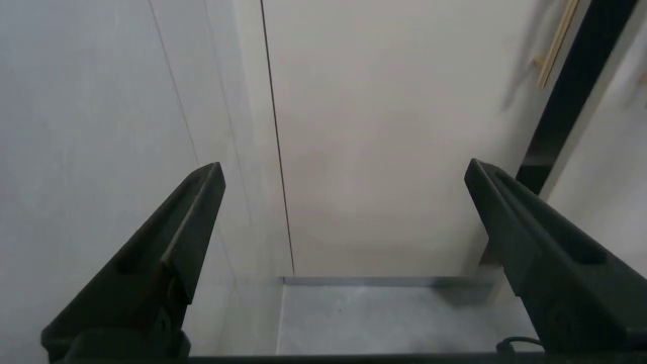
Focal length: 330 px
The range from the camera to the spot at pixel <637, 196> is 58 cm.
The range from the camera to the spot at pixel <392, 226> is 63 cm.
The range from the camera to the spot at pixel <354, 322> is 74 cm.
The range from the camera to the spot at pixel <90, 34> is 16 cm.
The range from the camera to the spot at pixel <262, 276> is 56 cm.
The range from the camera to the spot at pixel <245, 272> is 45 cm.
